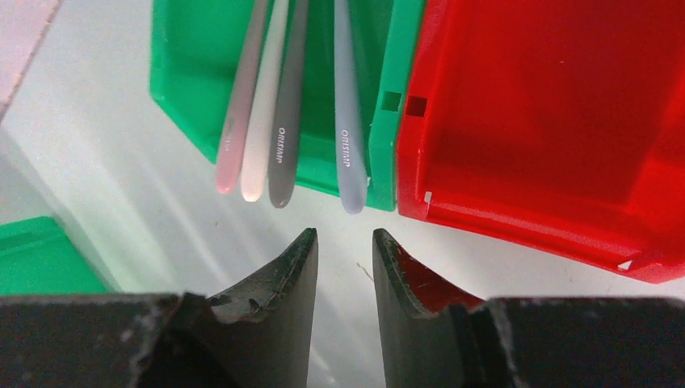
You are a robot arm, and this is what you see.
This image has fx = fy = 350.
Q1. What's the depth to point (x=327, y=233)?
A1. roughly 23.6 centimeters

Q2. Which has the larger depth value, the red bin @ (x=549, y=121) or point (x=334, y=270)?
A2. point (x=334, y=270)

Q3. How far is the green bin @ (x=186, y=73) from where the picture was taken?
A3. roughly 17.3 centimeters

